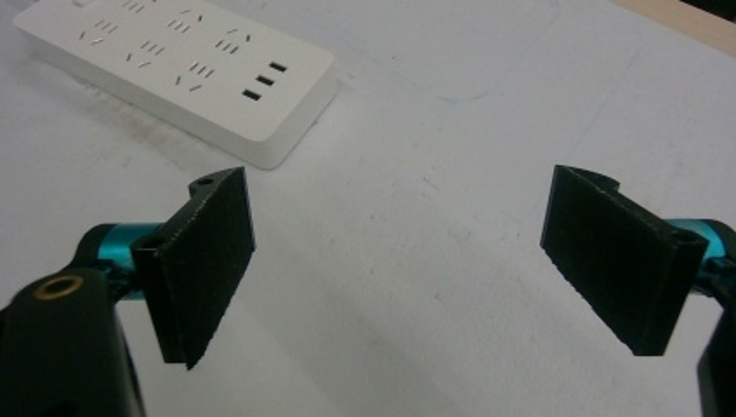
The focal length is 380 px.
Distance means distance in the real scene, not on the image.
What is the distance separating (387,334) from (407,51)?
0.216 meters

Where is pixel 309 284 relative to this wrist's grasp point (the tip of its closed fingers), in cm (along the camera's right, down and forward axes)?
(-4.0, 3.5, 9.4)

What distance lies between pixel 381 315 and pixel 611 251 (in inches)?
5.27

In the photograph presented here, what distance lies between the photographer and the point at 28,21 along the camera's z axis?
0.258 meters

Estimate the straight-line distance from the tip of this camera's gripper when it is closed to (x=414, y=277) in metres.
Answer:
0.103

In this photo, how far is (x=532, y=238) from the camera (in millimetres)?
222

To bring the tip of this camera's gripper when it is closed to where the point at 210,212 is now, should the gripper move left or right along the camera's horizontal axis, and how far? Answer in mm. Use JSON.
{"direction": "left", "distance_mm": 44}

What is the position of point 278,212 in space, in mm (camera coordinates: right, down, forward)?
(-53, 3, 226)

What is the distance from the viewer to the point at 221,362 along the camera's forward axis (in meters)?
0.186

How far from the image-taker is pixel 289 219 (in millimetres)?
224

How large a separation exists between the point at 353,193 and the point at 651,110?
0.230 metres

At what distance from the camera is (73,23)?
0.258m

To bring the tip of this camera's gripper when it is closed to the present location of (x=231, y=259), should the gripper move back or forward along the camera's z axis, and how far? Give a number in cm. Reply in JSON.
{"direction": "back", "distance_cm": 1.7}

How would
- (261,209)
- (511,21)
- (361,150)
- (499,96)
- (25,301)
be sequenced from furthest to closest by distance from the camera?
(511,21)
(499,96)
(361,150)
(261,209)
(25,301)

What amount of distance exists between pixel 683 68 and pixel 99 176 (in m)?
0.432

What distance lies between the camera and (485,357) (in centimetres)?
19.0

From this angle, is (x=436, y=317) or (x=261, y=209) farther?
(x=261, y=209)

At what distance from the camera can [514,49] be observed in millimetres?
302

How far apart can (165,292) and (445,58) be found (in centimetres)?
27.9

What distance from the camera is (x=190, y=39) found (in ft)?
0.832

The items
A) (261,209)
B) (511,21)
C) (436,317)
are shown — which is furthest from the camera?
(511,21)

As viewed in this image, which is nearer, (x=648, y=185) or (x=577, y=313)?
(x=577, y=313)

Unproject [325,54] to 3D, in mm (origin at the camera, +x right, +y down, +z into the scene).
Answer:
(-28, -101, 249)

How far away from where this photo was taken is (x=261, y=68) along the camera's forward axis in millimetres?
242

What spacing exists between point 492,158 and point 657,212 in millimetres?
105

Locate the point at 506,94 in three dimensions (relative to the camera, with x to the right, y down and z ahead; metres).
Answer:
(0.102, -0.084, 0.278)

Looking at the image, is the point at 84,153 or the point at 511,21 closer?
the point at 84,153
